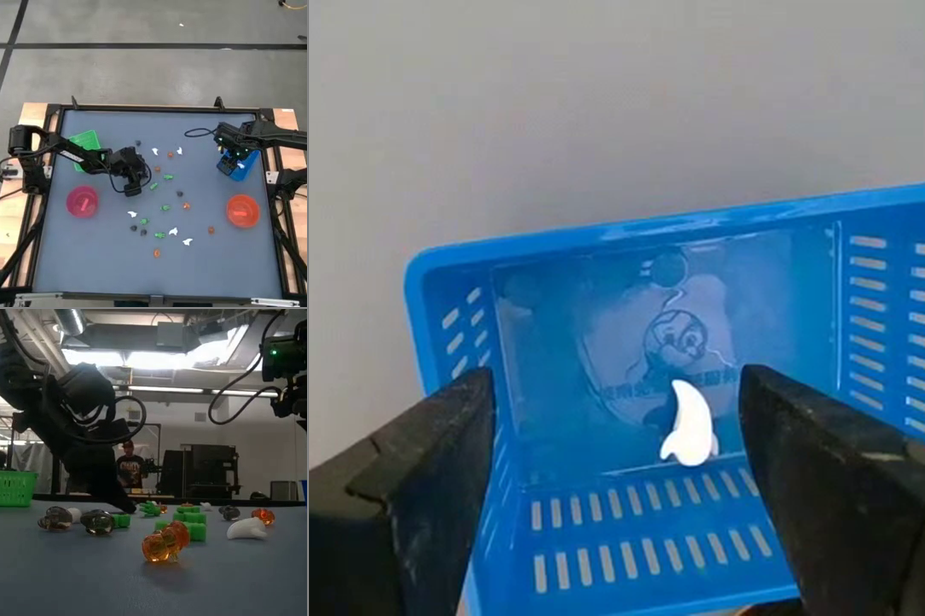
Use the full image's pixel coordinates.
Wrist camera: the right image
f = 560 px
What is the Euclidean distance from the gripper fingertips to the white ghost seen at [686, 425], in millimetres? No need to be exact. Just the number.
99
How far forward until the jaws are level with the blue basket seen at [910, 293], in millimetres? No need to be exact. Just the number.
64
In the image from the wrist camera, what shift lines the gripper up on the blue basket seen at [910, 293], in millimetres? No need to be exact. Just the number. Positive means right and up.
(96, 1)
